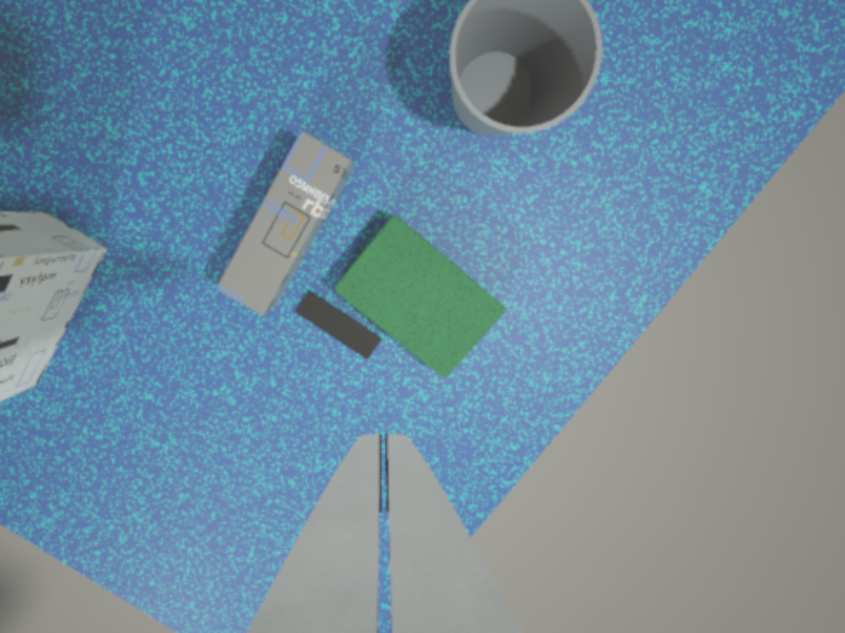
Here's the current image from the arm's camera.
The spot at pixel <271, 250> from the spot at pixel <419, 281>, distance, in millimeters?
105 mm

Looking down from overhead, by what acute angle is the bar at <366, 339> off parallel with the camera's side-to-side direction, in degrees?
35°

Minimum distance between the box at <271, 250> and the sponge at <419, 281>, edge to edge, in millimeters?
32 mm

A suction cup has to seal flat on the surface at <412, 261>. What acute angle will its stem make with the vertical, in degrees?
0°

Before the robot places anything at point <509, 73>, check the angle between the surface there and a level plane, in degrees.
0°

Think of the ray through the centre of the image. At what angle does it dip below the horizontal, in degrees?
79°

